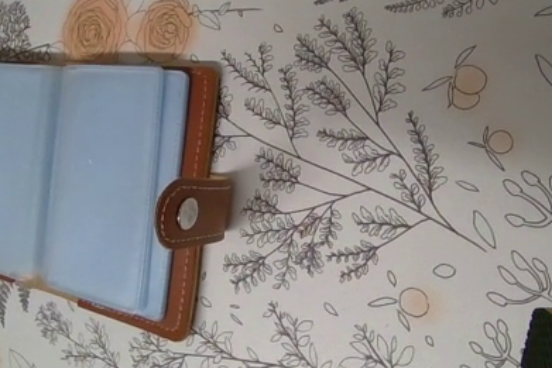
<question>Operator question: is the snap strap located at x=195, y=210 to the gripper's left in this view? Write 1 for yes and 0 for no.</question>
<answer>1</answer>
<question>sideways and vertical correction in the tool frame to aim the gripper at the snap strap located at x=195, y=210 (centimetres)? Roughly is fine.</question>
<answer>left by 2 cm, down by 3 cm</answer>
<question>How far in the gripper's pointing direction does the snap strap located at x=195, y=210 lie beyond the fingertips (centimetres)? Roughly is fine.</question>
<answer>~8 cm</answer>
